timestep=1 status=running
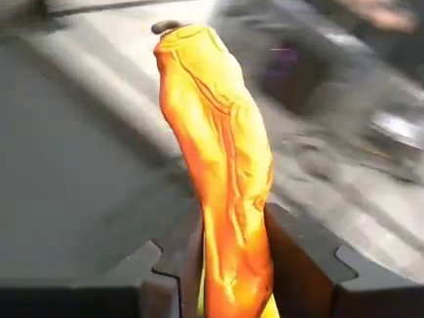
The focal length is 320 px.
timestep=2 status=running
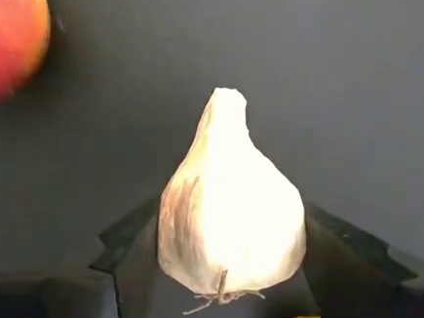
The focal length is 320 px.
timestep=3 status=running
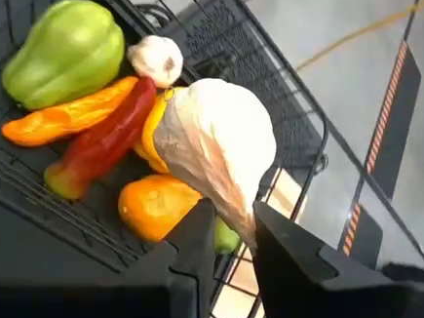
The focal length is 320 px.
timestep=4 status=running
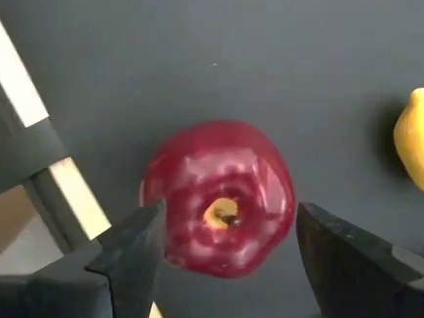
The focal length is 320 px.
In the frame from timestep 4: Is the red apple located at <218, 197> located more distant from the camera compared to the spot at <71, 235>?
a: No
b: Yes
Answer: a
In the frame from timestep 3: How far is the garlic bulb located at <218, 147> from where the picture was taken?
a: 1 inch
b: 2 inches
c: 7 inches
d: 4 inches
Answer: d
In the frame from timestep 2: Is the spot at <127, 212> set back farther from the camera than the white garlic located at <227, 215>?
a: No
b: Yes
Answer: b
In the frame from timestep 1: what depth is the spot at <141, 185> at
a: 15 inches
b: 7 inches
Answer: a
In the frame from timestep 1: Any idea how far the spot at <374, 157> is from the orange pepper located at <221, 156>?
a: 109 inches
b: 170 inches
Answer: a
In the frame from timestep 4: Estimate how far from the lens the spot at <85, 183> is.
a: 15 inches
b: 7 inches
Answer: b
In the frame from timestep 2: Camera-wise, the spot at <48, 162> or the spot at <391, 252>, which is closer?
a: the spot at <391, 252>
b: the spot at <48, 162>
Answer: a
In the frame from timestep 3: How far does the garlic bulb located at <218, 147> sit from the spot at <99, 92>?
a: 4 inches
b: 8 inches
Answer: b
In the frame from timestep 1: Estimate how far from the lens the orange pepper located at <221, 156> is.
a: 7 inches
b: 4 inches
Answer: b
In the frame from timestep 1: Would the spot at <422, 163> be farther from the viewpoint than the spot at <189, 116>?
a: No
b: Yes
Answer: b
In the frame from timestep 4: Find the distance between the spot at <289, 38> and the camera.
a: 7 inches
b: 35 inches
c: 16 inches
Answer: a
